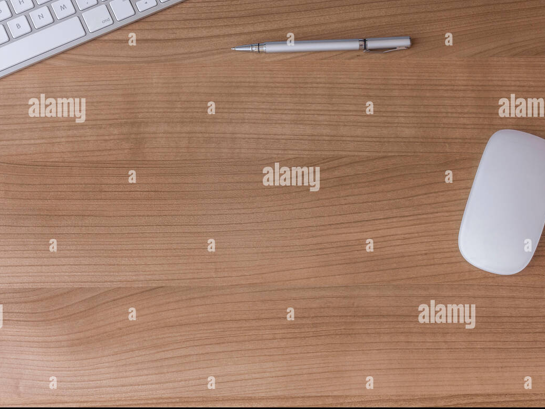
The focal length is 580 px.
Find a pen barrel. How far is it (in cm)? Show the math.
Location: (312, 46)
Edges: (265, 47), (360, 44)
Size in the image = sqrt((360 - 265)^2 + (47 - 44)^2) = 95 px
Real size ≈ 7.7 cm
Depth = focal length * real size / size in the image = 580 * 7.7 / 95 = 47.0 cm
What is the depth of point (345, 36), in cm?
48.0
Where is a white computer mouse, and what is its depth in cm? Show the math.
Location: (508, 202)
Edges: (488, 270), (529, 134)
Size in the image = sqrt((529 - 488)^2 + (270 - 134)^2) = 142 px
Real size ≈ 10.9 cm
Depth = focal length * real size / size in the image = 580 * 10.9 / 142 = 44.5 cm
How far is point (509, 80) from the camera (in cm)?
47.2
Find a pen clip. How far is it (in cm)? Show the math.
Location: (384, 52)
Edges: (362, 52), (407, 48)
Size in the image = sqrt((407 - 362)^2 + (52 - 48)^2) = 45 px
Real size ≈ 3.7 cm
Depth = focal length * real size / size in the image = 580 * 3.7 / 45 = 47.7 cm
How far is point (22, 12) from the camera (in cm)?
46.8
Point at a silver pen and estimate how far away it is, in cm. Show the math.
Location: (330, 46)
Edges: (233, 49), (410, 43)
Size in the image = sqrt((410 - 233)^2 + (49 - 43)^2) = 177 px
Real size ≈ 14.4 cm
Depth = focal length * real size / size in the image = 580 * 14.4 / 177 = 47.2 cm
